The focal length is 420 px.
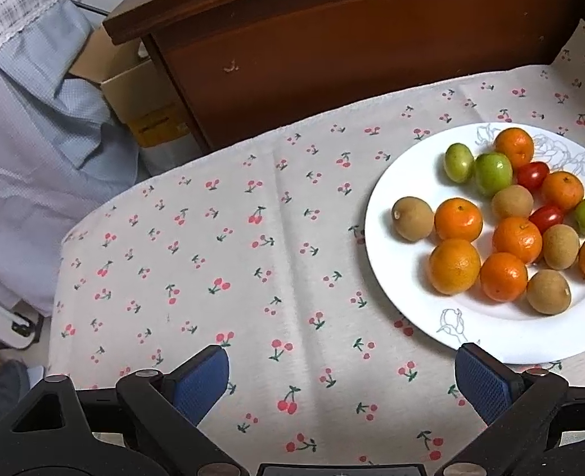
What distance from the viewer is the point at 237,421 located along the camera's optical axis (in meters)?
0.245

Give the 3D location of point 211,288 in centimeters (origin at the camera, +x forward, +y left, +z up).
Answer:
(31.4, 6.2, -3.7)

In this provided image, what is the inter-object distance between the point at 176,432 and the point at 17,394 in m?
0.833

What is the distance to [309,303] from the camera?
279 mm

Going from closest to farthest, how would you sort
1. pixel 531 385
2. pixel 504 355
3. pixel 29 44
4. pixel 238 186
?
pixel 531 385 < pixel 504 355 < pixel 238 186 < pixel 29 44

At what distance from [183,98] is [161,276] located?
0.192 metres

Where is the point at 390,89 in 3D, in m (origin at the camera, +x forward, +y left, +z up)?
(0.403, -0.097, 0.152)

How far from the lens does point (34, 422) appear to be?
7.6 cm

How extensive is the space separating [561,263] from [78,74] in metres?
0.609

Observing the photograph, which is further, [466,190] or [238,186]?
[238,186]

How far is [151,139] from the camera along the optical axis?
594 millimetres

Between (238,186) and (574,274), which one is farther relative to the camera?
(238,186)

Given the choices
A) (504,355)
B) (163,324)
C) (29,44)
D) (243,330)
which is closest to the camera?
(504,355)

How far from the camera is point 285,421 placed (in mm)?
236

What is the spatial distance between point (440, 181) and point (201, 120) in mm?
258

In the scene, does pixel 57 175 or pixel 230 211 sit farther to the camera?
pixel 57 175

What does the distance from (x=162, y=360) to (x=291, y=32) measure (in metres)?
0.296

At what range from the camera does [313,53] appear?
370 mm

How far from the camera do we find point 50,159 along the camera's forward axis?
19.66 inches

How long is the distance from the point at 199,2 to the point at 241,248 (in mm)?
212

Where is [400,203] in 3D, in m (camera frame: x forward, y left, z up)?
(0.268, -0.071, 0.023)

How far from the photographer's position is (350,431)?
0.725 feet

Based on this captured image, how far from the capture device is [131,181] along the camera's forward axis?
0.623 metres
